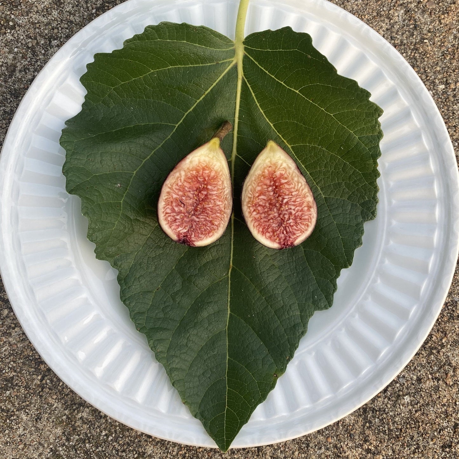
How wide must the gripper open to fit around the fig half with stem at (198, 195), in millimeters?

35 mm, roughly.

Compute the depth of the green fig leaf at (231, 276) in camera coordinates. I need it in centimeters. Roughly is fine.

Its depth is about 27 cm.

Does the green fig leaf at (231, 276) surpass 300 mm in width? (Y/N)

N

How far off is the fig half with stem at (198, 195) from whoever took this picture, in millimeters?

Around 270 mm.

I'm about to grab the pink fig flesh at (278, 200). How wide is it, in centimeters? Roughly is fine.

3 cm wide.

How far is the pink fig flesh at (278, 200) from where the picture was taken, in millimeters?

About 272 mm.

